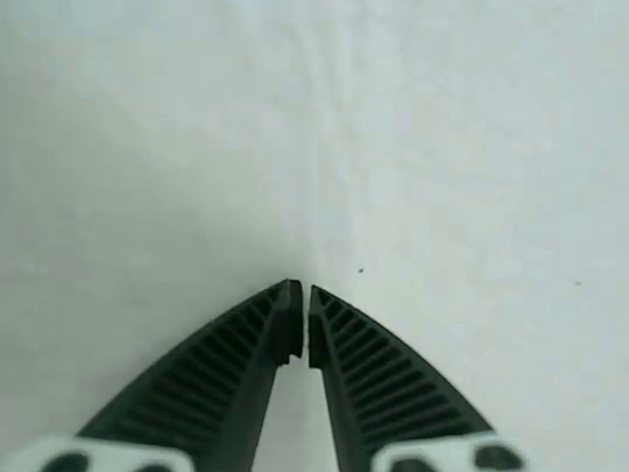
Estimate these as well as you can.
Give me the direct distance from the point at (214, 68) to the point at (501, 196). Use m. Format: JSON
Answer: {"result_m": 0.08}
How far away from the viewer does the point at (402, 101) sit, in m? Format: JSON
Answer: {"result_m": 0.12}
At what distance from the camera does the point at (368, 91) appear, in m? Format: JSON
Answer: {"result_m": 0.12}
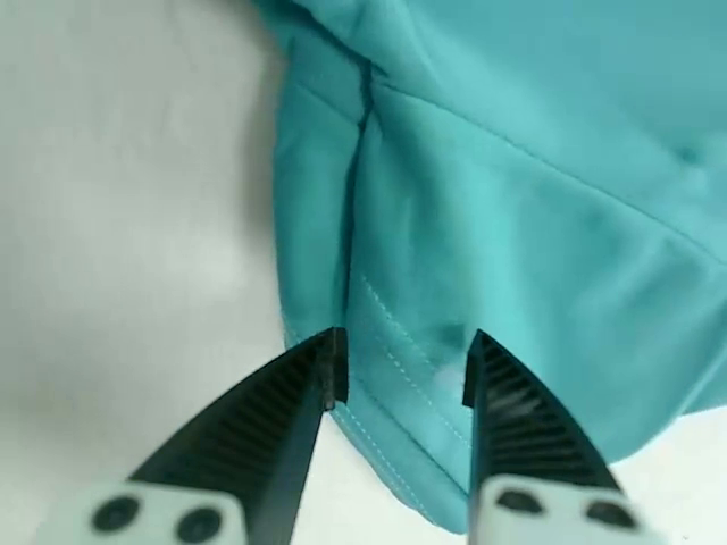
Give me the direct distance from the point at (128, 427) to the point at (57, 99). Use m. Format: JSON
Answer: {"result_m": 0.10}
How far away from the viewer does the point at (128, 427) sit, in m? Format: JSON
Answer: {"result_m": 0.16}
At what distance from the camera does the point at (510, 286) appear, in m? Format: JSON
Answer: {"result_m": 0.15}
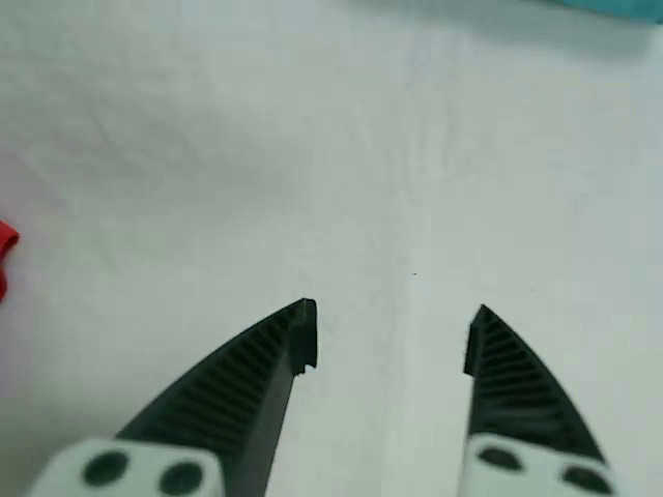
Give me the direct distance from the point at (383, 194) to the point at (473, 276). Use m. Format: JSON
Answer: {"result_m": 0.06}
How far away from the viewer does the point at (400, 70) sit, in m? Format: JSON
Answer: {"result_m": 0.20}
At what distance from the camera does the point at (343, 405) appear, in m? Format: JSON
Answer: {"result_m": 0.22}
